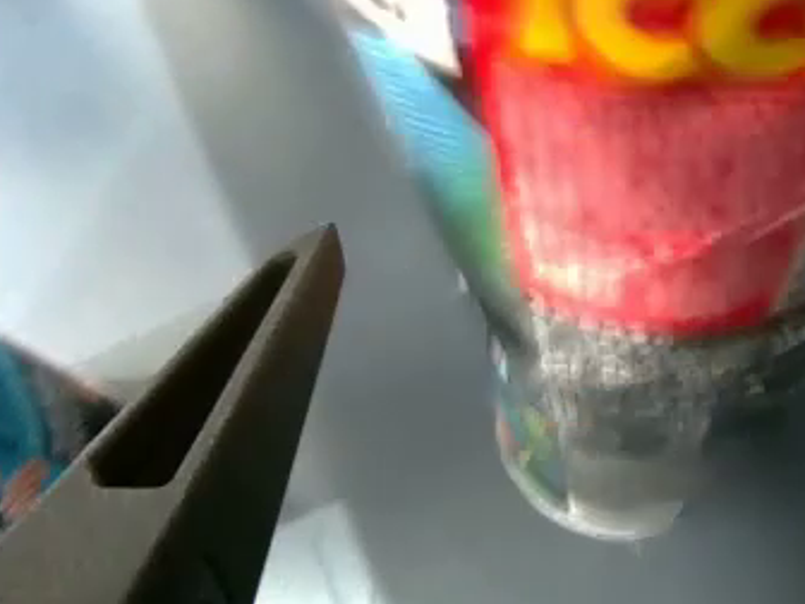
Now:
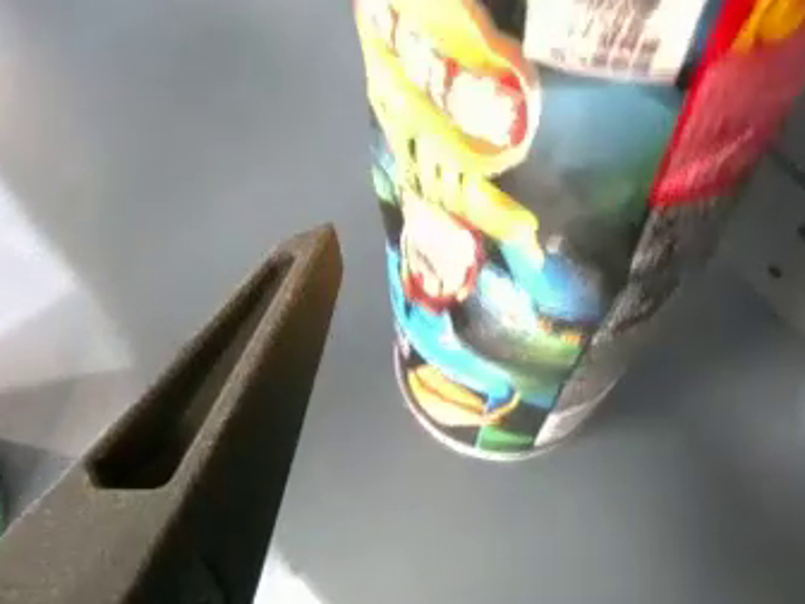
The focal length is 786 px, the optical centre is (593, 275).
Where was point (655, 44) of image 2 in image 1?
moved
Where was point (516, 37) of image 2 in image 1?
moved
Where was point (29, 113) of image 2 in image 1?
[246, 98]
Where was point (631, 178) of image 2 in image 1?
moved
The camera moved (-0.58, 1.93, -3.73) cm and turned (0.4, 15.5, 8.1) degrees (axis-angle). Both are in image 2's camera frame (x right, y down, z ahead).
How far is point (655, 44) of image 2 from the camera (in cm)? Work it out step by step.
In image 1: it moved, so can't triangulate
Depth by eye ≈ 8.7 cm
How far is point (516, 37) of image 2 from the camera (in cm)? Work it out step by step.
In image 1: it moved, so can't triangulate
Depth by eye ≈ 8.8 cm
